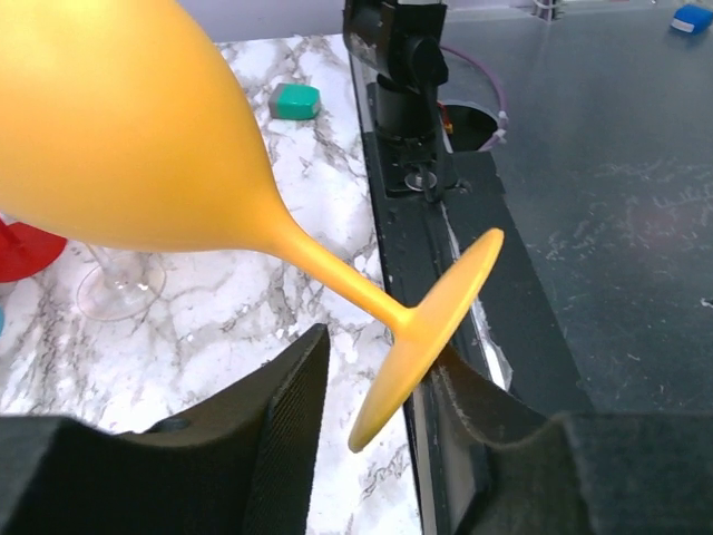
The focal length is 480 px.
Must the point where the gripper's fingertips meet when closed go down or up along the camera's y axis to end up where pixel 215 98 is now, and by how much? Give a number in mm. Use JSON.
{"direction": "up", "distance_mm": 66}

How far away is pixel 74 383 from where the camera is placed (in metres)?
0.35

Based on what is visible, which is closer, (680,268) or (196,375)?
(196,375)

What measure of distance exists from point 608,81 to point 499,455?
65.9cm

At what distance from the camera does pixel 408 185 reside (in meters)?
0.46

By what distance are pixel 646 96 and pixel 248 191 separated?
0.59m

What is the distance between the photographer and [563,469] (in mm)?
31

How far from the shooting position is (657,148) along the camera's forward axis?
0.49 m

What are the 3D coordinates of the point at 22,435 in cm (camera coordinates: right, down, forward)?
(-2.3, 1.1, 3.4)

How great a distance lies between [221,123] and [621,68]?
0.63 metres

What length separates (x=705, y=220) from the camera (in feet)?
1.38

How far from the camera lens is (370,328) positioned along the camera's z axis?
0.37 metres

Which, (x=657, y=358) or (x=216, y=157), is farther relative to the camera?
(x=657, y=358)

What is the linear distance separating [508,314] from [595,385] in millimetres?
79

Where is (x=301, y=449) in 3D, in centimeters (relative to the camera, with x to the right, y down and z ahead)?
(-1.1, 3.7, 9.9)

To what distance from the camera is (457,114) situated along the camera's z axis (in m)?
0.55

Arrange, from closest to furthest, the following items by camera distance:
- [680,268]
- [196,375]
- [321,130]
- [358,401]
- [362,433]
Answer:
1. [362,433]
2. [358,401]
3. [196,375]
4. [680,268]
5. [321,130]

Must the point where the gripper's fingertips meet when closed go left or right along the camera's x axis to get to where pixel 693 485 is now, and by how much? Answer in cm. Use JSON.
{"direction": "right", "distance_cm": 1.7}

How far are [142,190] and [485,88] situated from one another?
0.54m

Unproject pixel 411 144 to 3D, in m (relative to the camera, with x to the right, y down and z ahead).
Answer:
(0.057, -0.126, 0.492)

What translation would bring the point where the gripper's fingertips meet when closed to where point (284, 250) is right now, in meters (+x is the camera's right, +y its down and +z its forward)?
(-0.025, -0.026, -0.007)

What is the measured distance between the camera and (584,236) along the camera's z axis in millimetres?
414

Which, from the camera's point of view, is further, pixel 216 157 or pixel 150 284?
pixel 150 284

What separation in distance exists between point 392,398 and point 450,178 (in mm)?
380

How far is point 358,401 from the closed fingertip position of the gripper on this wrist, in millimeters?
196

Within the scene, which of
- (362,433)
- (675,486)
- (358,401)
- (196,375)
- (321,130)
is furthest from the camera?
(321,130)

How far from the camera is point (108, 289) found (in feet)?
1.34
